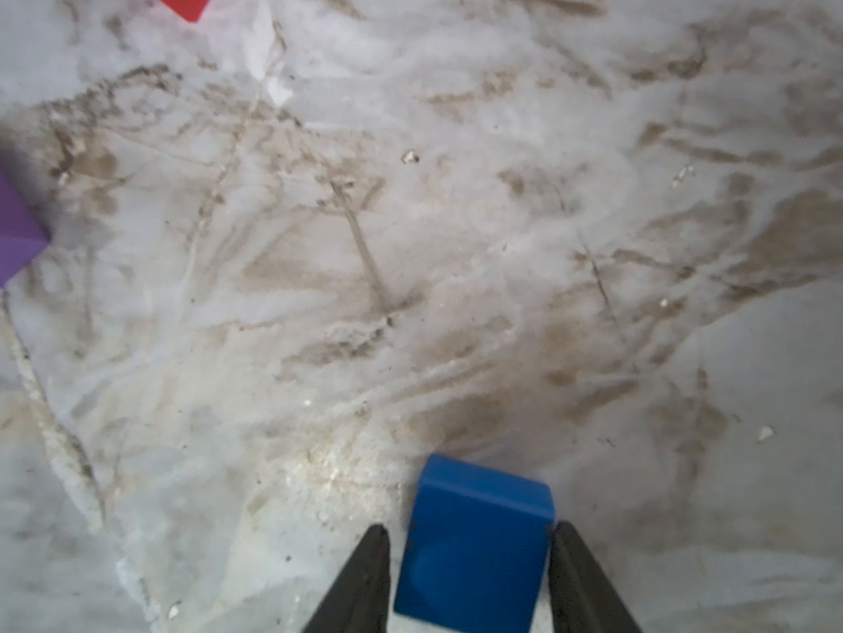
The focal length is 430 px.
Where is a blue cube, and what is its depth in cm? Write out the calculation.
Pixel: (482, 514)
Opposite edges: (408, 534), (544, 568)
Apparent span = sqrt((544 - 408)^2 + (568 - 534)^2) = 140 px
Actual span ≈ 2.8 cm
Depth = focal length * actual span / apparent span = 430 * 2.8 / 140 = 8.6 cm
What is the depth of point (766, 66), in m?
0.10
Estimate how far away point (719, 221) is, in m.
0.10
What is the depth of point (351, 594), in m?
0.07
